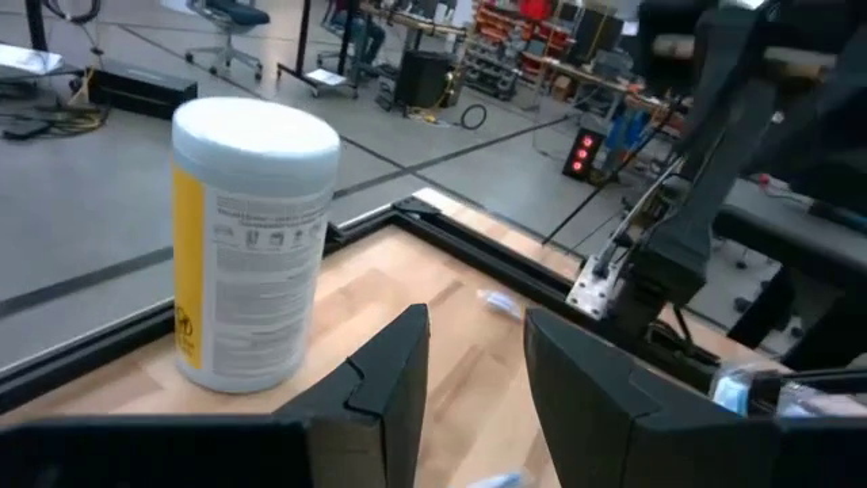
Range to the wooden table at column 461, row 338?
Around 19.5 inches
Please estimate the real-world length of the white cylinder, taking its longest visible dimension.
Around 9.0 inches
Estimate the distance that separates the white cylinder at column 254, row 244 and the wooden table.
Around 10.9 inches
